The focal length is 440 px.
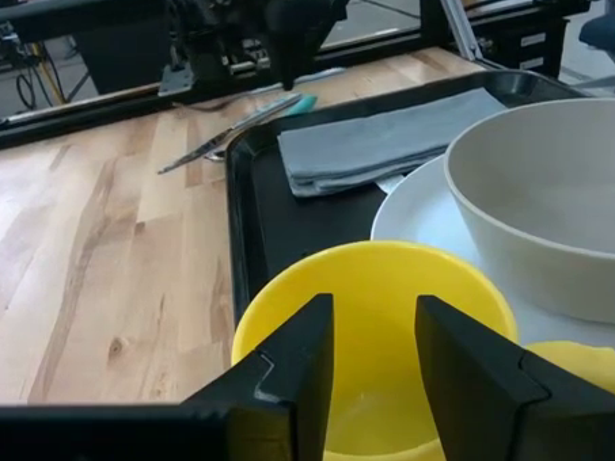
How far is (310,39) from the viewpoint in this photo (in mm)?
475

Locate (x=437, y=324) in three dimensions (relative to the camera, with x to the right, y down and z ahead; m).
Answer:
(0.026, 0.019, 0.087)

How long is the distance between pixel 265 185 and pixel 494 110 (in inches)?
9.69

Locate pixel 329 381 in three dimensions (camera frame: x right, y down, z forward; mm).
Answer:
(5, 32, 92)

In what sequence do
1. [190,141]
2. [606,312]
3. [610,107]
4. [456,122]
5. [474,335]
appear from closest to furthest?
[474,335] → [606,312] → [610,107] → [456,122] → [190,141]

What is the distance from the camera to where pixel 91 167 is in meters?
0.541

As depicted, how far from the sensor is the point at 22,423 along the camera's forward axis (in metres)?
0.037

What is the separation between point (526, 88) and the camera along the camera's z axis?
47.1 centimetres

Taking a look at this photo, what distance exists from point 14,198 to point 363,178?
39.5cm

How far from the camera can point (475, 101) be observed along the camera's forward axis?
0.463 m

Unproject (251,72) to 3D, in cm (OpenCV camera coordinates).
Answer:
(-8.4, -24.2, 68.2)

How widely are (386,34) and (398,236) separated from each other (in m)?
0.566

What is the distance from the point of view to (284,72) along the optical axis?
50.5 cm

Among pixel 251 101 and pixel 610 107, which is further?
pixel 251 101

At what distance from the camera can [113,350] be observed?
0.284 m

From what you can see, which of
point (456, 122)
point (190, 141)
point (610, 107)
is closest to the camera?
point (610, 107)

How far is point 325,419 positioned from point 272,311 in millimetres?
84

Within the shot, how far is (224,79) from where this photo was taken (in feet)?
2.157

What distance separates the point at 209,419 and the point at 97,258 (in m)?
0.379

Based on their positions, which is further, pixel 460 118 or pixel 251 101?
pixel 251 101

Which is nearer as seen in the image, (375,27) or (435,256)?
(435,256)

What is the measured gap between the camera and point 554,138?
0.288m

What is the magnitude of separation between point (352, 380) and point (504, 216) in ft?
0.526
